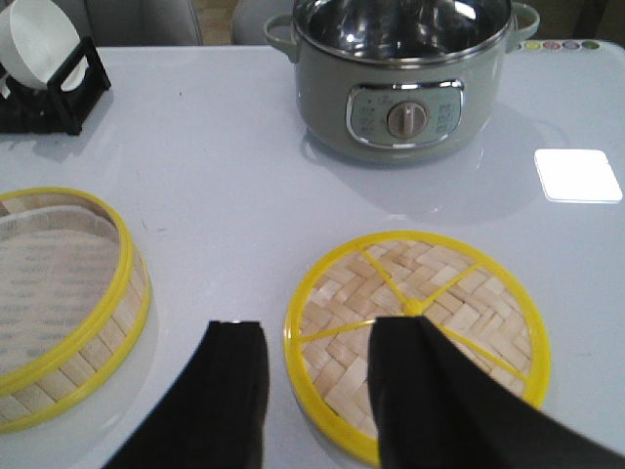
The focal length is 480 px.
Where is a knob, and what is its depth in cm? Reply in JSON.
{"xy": [406, 119], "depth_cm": 49.6}
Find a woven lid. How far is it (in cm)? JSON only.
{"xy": [395, 273], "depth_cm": 43.7}
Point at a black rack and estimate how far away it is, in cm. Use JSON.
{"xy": [53, 109], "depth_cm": 65.7}
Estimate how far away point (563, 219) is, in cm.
51.3
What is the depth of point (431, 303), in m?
0.407
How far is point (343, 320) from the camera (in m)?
0.410
